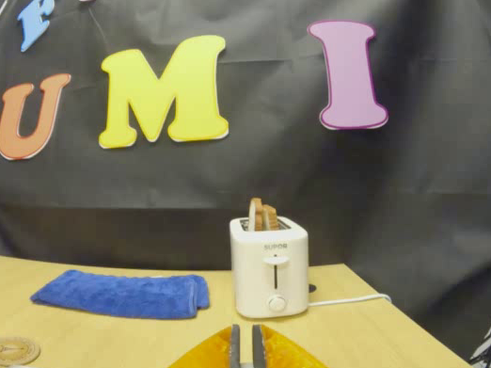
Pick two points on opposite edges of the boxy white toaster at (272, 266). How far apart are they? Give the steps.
True span ≈ 12.6 cm
Edges: (232, 269), (307, 264)
Span in the image = √((307 - 232)² + (269 - 264)²) = 75 px
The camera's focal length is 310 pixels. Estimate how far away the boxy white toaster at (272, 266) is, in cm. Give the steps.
Depth = focal length × true span / span in the image = 310 × 12.6 / 75 = 52.1 cm
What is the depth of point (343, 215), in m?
0.721
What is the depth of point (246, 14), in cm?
67.0
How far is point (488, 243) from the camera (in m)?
0.587
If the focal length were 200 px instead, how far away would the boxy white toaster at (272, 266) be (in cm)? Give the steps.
Depth = focal length × true span / span in the image = 200 × 12.6 / 75 = 33.6 cm
